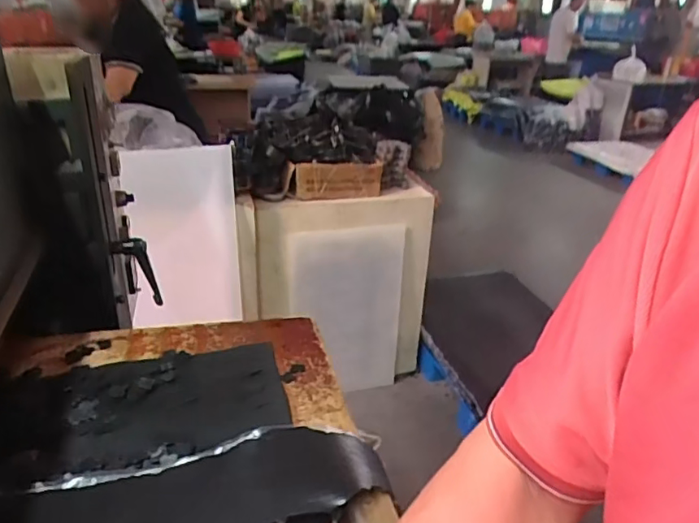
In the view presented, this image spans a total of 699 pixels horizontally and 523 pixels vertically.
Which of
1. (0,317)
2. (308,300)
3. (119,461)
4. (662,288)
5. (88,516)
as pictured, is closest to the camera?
(662,288)

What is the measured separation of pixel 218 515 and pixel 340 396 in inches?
8.08

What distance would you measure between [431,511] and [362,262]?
1460mm

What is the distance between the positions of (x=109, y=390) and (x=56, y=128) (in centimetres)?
46.6

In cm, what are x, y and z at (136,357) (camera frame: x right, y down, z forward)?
(-24.5, 11.0, 64.0)

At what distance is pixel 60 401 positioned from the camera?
542mm

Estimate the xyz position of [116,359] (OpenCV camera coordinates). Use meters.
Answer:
(-0.264, 0.111, 0.632)

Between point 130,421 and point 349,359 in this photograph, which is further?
point 349,359

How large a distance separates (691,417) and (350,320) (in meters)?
1.639

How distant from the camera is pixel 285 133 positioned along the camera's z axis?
1762 mm

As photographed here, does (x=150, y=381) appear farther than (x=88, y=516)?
Yes

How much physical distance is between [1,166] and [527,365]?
61.8cm

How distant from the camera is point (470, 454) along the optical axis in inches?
14.17

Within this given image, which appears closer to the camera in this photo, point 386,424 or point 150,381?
point 150,381

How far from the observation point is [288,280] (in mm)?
1765

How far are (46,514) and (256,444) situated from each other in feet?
0.523

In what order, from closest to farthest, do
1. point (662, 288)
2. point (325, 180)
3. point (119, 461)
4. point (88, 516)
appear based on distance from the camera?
point (662, 288), point (88, 516), point (119, 461), point (325, 180)

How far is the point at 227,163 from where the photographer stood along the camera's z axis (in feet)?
4.994

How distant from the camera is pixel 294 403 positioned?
1.892 feet

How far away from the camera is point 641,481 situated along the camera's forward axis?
0.246m

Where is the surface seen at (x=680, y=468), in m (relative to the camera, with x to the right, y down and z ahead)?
(0.134, 0.084, 0.226)

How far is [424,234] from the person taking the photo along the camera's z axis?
5.791ft

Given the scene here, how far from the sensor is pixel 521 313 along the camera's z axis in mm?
2081
